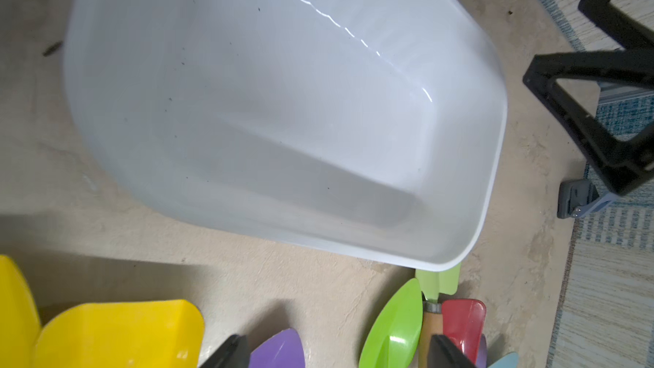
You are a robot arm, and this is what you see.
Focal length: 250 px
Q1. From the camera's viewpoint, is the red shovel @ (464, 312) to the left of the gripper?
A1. no

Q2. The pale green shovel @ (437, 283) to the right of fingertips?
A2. yes

